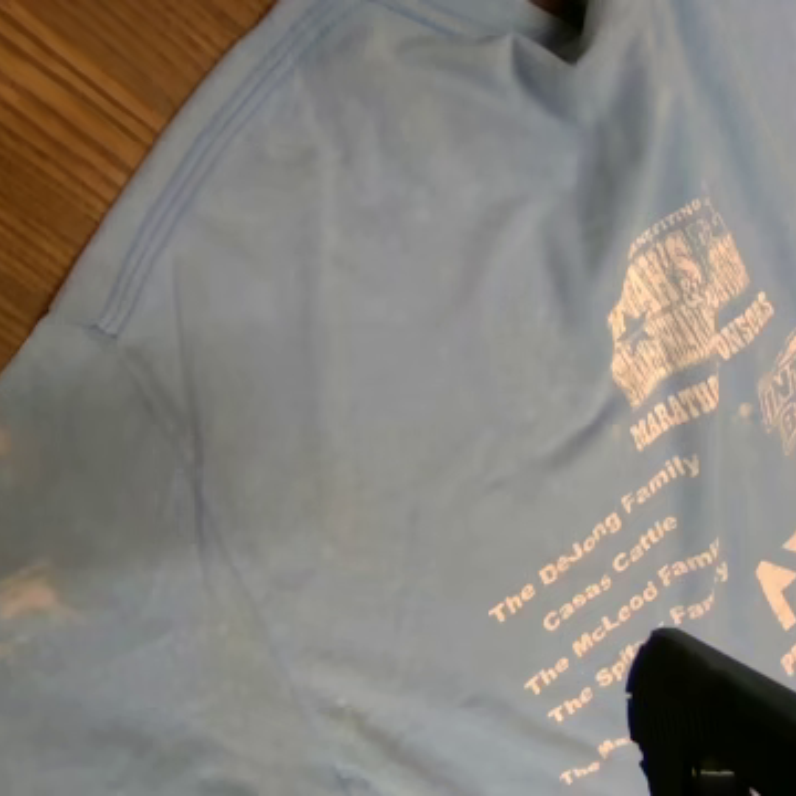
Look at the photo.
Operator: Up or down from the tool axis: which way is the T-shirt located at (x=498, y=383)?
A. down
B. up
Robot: A.
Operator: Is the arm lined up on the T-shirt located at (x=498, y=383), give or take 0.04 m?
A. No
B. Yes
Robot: A.
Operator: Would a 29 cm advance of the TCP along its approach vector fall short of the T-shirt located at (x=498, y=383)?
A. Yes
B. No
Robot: B.
